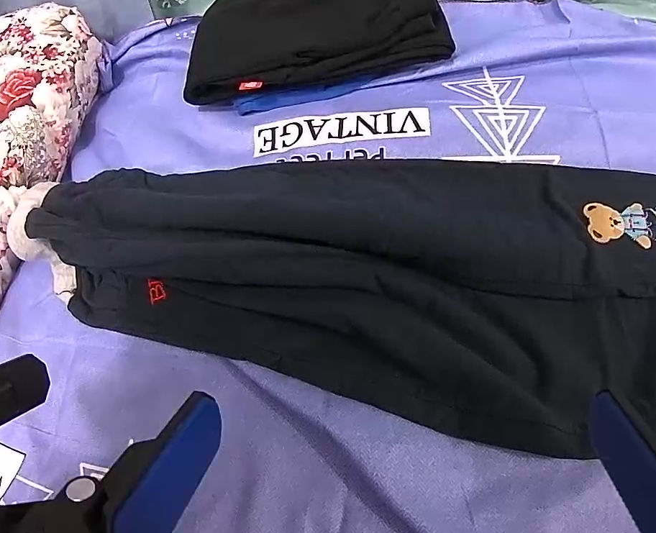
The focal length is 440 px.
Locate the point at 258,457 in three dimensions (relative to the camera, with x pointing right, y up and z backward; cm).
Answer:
(-5.0, -12.6, -27.6)

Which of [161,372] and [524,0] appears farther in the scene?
[524,0]

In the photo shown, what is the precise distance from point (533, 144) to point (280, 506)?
0.36 meters

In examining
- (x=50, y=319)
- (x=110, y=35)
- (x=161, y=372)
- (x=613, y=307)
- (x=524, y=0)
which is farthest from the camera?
(x=110, y=35)

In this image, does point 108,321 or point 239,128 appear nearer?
point 108,321

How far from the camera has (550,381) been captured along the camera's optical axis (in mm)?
258

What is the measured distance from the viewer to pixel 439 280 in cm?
30.2

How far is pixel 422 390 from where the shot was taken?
0.886ft

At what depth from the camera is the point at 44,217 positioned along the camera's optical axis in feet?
1.15

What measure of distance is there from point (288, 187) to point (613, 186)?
279 millimetres

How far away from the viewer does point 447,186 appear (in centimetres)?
34.8

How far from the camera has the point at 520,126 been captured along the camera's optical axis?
375 millimetres

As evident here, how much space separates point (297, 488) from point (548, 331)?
19.8 cm

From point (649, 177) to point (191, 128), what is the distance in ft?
1.53

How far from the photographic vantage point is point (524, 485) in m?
0.23

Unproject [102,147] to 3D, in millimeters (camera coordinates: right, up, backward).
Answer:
(-288, 146, -494)

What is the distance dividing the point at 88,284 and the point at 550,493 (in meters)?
0.40

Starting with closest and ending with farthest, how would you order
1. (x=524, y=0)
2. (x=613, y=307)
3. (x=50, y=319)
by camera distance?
(x=613, y=307), (x=50, y=319), (x=524, y=0)

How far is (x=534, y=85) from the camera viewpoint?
15.53 inches

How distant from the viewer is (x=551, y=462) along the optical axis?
23.1 cm

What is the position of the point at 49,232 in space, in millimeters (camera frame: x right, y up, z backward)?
(-253, 30, -344)

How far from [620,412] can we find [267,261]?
0.834 ft

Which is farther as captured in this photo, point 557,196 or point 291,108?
point 291,108
